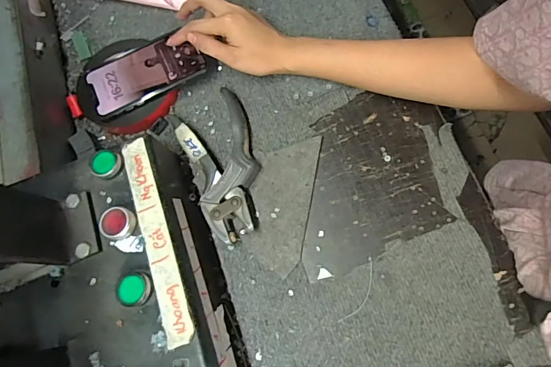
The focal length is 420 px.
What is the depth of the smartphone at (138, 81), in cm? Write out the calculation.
Edge pixels: (95, 111), (204, 57)
Physical size across the line of sight ≈ 14.4 cm
Size in the image = sqrt((204 - 95)^2 + (111 - 57)^2) = 122 px
Depth = focal length * physical size / size in the image = 420 * 14.4 / 122 = 49.6 cm
